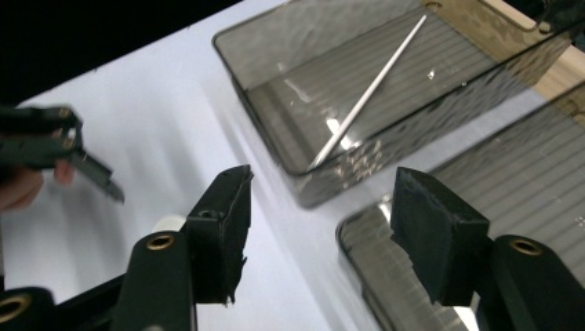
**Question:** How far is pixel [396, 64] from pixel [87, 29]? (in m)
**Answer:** Around 0.41 metres.

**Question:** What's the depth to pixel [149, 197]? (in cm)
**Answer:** About 28 centimetres from the camera.

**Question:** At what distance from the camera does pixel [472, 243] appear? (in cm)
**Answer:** That's 7 centimetres.

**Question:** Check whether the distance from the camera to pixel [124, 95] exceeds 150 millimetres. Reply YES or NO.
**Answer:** YES

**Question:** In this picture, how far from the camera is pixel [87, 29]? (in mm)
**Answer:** Estimated at 411 millimetres.

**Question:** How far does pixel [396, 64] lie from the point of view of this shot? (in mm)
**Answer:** I'd say 311 millimetres.

